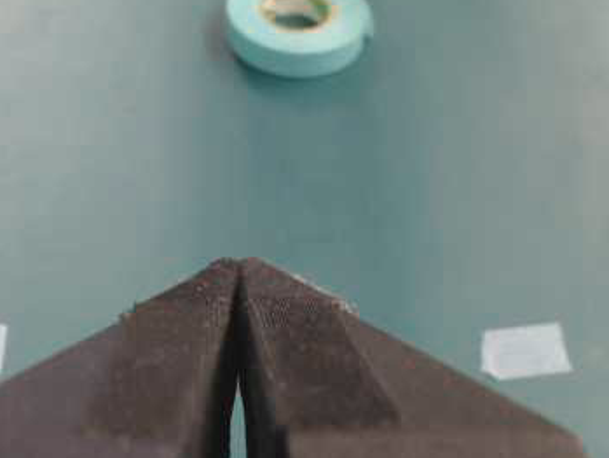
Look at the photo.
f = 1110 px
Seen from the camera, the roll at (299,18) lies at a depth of 423 mm.
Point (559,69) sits 421 mm from the camera.
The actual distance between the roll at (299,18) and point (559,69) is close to 98 mm.
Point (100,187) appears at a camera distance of 356 mm.
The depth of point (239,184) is 364 mm.
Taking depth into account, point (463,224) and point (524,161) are 39 mm apart.
